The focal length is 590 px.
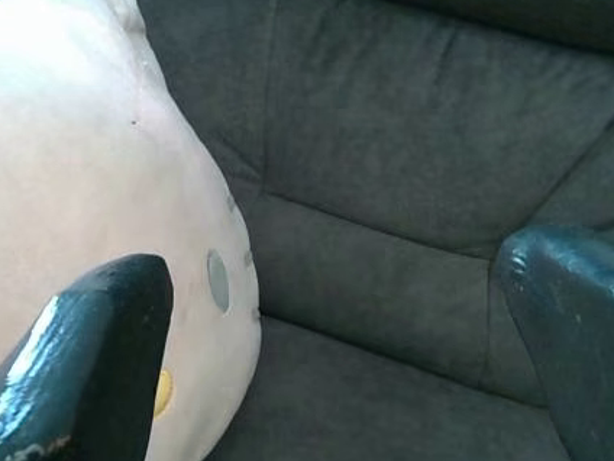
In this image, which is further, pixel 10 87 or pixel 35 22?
pixel 35 22

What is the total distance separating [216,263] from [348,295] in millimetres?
202

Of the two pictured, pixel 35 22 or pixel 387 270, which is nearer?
pixel 35 22

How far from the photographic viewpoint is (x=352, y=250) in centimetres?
56.1

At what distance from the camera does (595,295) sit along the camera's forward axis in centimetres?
8.0

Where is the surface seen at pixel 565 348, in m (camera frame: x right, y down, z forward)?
(0.037, 0.017, 0.087)

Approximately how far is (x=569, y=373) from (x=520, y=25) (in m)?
0.504

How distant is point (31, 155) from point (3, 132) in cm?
1.6

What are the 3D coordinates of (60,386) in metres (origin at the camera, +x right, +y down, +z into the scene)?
(-0.026, 0.016, 0.059)

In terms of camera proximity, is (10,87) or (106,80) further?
(106,80)

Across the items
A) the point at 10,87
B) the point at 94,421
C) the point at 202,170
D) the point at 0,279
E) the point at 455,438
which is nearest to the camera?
the point at 94,421

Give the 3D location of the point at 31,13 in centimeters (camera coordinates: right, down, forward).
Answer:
(-16.8, -13.2, 35.0)

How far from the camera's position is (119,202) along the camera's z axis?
1.040 feet

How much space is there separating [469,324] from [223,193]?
27.1cm

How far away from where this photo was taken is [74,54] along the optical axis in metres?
0.346

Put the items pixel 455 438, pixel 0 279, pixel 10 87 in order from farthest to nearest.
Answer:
1. pixel 455 438
2. pixel 10 87
3. pixel 0 279

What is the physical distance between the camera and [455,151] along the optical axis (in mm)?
537

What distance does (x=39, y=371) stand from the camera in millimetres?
60

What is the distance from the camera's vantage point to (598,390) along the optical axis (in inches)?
3.12

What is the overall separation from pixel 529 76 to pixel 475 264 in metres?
0.170

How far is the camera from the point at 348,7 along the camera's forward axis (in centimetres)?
54.3

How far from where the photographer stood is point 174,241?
0.352 metres

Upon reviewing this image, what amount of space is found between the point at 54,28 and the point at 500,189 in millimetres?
385
